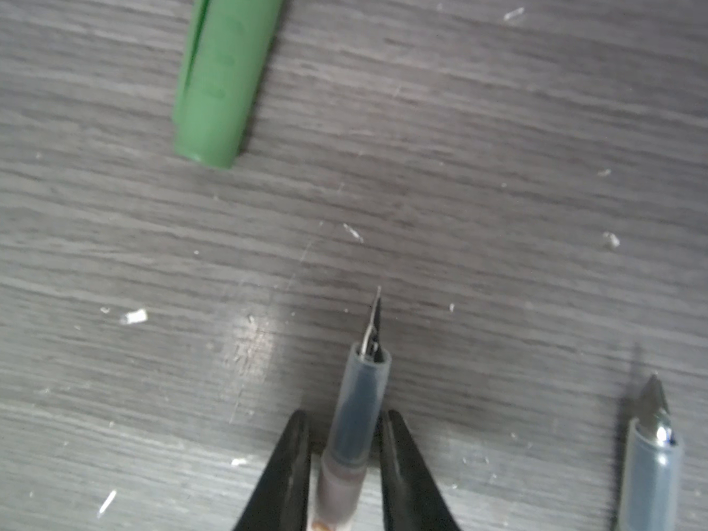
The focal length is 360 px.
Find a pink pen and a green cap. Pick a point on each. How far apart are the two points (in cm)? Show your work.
Pink pen: at (357, 427), depth ≈ 8.8 cm
Green cap: at (225, 41), depth ≈ 7.3 cm
Offset across the image ≈ 8.7 cm
Depth offset = 8.8 − 7.3 = 1.5 cm
Straight-line distance = √(offset across the image² + depth offset²) = √(8.7² + 1.5²) = 8.8 cm
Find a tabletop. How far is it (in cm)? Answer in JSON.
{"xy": [578, 123], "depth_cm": 8.0}
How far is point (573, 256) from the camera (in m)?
0.085
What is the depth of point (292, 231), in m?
0.088
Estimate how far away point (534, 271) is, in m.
0.087
